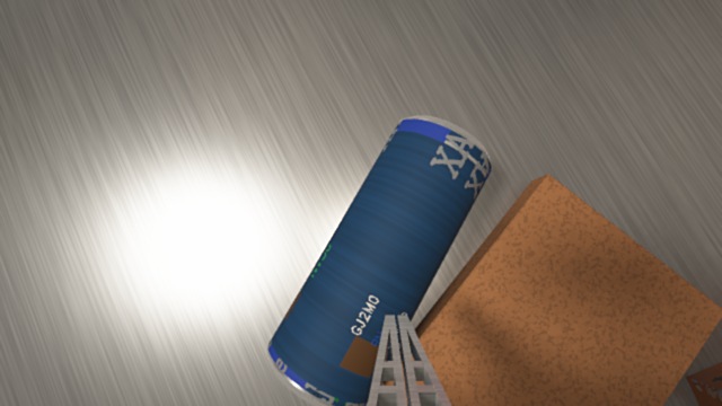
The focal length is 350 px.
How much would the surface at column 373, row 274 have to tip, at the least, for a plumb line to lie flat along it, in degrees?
88°
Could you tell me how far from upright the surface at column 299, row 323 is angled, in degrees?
47°
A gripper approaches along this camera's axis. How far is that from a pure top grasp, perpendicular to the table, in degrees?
8°
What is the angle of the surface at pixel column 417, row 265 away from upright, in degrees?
58°
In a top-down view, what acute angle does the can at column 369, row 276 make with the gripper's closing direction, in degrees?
59°
